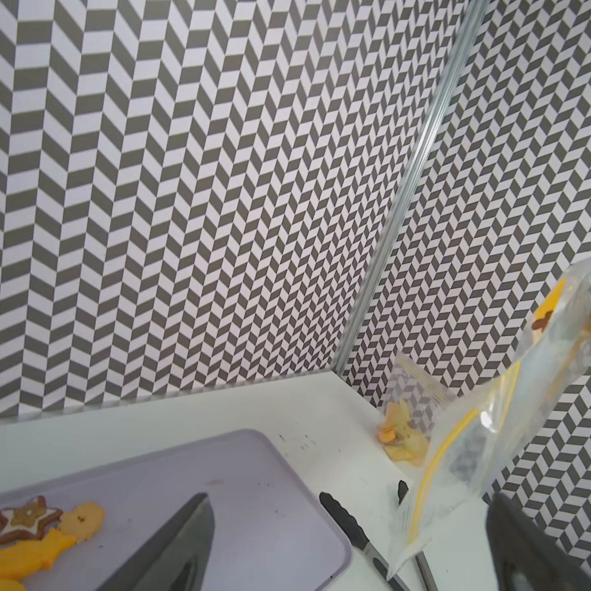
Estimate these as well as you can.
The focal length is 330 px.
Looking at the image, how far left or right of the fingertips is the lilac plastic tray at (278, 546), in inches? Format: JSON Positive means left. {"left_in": 2.7}
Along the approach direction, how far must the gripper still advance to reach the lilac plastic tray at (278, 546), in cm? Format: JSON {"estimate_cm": 19.2}
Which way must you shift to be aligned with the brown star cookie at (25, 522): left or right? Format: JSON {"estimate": "left"}
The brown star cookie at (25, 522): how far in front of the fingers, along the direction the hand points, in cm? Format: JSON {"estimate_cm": 14.7}
